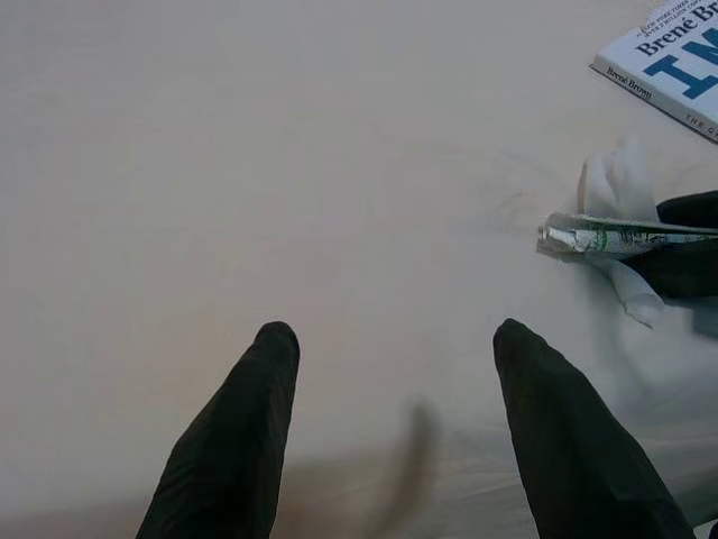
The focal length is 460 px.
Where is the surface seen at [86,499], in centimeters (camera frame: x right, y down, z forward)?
(-9.5, 8.1, 15.8)

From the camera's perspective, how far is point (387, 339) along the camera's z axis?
18.7 centimetres

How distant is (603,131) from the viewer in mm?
252

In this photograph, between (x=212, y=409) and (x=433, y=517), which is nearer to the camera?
(x=212, y=409)

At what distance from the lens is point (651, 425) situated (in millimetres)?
187

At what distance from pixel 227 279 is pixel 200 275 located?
0.042ft

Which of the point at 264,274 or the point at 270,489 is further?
the point at 264,274

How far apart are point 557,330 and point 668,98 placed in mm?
172

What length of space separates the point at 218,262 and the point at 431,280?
3.78 inches

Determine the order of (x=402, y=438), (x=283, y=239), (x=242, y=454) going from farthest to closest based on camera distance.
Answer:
(x=283, y=239)
(x=402, y=438)
(x=242, y=454)

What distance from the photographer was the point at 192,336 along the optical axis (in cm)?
18.9

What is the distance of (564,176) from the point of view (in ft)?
0.76

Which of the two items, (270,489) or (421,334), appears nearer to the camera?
(270,489)

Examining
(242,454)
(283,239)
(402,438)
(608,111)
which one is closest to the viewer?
(242,454)

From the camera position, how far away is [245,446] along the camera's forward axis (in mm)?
67

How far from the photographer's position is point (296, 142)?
0.831 feet

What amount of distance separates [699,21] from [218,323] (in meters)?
0.34

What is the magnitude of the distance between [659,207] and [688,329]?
60mm

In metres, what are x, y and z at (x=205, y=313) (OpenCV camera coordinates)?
(-0.066, 0.020, 0.194)

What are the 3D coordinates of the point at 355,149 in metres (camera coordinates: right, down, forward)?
(-0.003, -0.064, 0.248)

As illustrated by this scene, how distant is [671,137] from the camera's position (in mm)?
252

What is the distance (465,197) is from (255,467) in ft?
0.61

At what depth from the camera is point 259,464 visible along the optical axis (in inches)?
2.69
